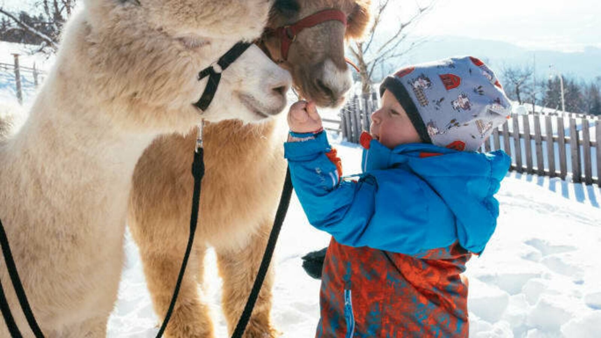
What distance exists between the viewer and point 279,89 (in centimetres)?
141

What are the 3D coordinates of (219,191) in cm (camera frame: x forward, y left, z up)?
(216, 38, -11)

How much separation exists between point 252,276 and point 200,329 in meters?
0.39

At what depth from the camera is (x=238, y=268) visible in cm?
260

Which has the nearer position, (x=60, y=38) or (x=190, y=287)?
(x=60, y=38)

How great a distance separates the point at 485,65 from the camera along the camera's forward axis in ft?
5.08

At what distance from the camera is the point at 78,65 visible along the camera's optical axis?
1.31m

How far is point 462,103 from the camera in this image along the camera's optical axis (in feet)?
4.75

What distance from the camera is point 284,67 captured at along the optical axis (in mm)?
1937

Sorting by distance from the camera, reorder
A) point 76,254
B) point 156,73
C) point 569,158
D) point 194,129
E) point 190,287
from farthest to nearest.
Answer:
point 569,158 → point 190,287 → point 194,129 → point 76,254 → point 156,73

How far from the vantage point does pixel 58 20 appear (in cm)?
527

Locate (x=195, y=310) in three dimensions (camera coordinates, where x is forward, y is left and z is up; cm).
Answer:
(243, 55, -74)

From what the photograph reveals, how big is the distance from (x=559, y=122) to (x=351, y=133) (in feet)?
16.7

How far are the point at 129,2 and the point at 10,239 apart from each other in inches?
33.9

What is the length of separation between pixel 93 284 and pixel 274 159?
107 centimetres

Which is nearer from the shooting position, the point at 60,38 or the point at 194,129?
the point at 60,38

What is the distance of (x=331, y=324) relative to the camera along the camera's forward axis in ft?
5.28

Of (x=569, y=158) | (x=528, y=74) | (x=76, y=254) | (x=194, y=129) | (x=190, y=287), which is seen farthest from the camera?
(x=528, y=74)

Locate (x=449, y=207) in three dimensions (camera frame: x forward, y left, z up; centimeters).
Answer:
(140, -45, -12)

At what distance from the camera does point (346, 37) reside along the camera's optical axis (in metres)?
2.50

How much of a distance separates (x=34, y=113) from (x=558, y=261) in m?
3.50

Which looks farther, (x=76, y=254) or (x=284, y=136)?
(x=284, y=136)

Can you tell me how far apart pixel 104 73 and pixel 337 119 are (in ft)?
47.0
